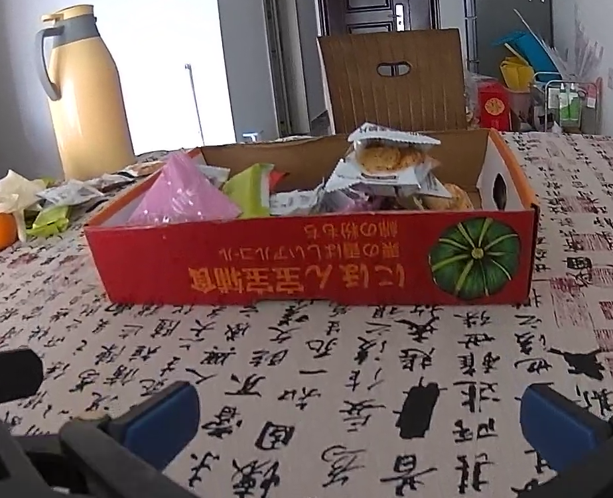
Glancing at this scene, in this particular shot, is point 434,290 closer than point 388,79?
Yes

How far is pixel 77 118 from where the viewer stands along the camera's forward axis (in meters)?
0.75

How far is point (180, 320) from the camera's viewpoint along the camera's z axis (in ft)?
1.14

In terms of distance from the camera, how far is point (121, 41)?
2868 mm

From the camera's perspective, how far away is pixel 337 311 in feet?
1.08

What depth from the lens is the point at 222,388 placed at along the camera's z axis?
27.3 centimetres

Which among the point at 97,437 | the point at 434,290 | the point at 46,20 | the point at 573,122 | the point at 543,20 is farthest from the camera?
the point at 543,20

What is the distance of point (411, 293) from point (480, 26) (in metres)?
2.98

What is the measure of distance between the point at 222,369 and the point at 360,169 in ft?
0.53

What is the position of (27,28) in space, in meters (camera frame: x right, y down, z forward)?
(-2.108, -1.635, 2.977)

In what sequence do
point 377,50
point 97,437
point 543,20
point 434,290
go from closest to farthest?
point 97,437, point 434,290, point 377,50, point 543,20

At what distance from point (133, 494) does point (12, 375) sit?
12.5 cm

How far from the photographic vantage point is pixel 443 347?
0.28m

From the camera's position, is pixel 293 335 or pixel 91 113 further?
pixel 91 113

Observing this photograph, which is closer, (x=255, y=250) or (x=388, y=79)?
(x=255, y=250)

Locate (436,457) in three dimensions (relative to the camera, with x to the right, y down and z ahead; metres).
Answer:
(0.058, 0.095, 0.206)

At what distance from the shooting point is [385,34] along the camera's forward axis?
49.43 inches

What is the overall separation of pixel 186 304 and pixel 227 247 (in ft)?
0.22

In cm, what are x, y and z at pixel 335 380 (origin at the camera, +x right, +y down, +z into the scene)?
(1.5, 7.3, 26.8)

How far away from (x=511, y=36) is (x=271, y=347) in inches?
110.15

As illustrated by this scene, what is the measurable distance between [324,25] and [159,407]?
5016 millimetres

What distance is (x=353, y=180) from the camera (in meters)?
0.32

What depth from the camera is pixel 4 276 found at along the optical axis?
0.48 metres
